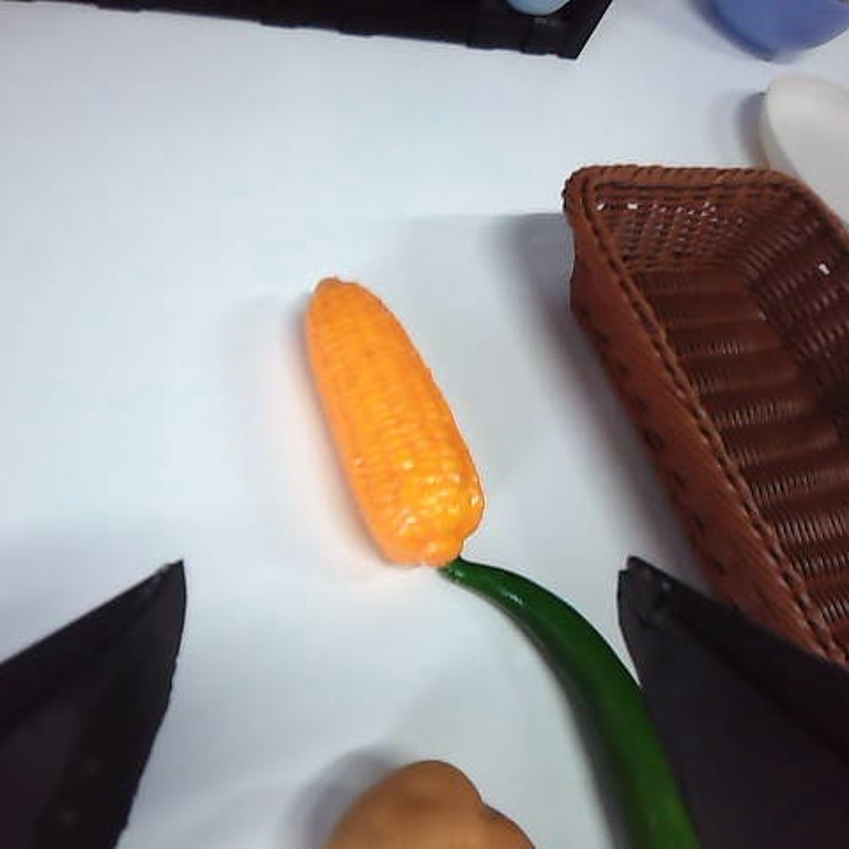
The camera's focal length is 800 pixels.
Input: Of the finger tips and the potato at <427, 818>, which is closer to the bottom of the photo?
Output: the potato at <427, 818>
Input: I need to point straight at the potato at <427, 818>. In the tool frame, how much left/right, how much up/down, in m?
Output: right: 0.007, down: 0.114
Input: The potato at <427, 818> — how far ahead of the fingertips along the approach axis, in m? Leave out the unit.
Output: 0.062
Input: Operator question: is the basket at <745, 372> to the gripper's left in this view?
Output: nope
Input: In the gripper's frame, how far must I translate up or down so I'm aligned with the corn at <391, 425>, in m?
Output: down: 0.036
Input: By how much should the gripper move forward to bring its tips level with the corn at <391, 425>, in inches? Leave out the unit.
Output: 6.9
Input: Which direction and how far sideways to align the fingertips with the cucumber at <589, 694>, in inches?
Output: right: 2.8
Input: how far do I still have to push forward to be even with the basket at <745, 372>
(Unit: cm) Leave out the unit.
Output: 31.0
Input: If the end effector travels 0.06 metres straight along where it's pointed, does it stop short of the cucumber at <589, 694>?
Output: yep
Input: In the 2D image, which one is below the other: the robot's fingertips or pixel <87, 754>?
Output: pixel <87, 754>
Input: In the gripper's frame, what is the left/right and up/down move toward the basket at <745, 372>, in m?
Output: right: 0.187, down: 0.056
